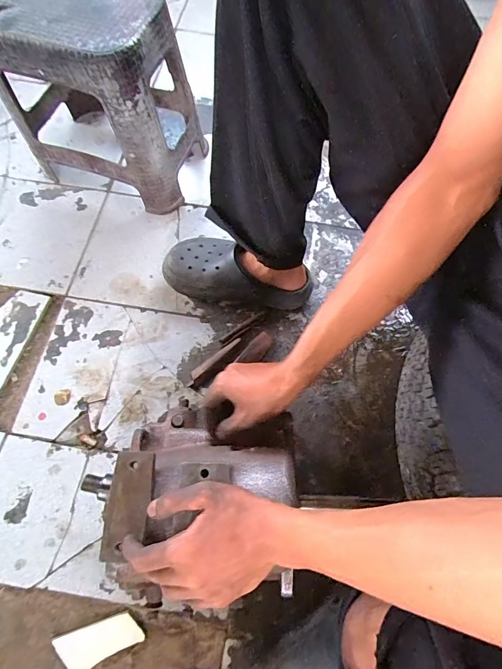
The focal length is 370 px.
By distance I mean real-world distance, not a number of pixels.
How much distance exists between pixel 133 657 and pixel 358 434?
44.6cm

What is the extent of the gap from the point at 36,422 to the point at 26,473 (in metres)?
0.078

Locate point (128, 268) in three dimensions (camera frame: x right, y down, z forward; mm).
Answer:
(-234, -129, 716)

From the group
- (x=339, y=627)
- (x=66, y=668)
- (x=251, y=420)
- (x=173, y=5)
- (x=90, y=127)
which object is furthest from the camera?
(x=173, y=5)

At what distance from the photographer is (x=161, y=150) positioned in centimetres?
65.6

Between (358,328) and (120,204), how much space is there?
2.009 ft

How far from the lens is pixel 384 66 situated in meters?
0.372

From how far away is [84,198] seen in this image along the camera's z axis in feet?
2.553

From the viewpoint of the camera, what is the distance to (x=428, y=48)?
1.184 feet

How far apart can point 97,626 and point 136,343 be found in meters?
0.409

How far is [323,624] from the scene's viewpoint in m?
0.474

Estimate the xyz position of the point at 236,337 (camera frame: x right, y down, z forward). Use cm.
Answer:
(-2.3, 0.3, 66.0)

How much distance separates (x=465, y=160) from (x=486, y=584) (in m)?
0.285

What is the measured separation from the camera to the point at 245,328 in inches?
26.26

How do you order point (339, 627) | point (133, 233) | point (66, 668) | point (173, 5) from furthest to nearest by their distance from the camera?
point (173, 5)
point (133, 233)
point (66, 668)
point (339, 627)

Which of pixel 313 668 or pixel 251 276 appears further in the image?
pixel 251 276

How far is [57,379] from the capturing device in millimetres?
652

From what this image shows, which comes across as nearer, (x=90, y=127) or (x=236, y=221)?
(x=236, y=221)

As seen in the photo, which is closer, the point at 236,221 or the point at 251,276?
the point at 236,221

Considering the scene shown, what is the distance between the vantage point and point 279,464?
0.409 m

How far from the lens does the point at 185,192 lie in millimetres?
788

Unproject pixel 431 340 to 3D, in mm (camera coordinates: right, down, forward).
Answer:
(211, 6, 415)

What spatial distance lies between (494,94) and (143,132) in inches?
21.43
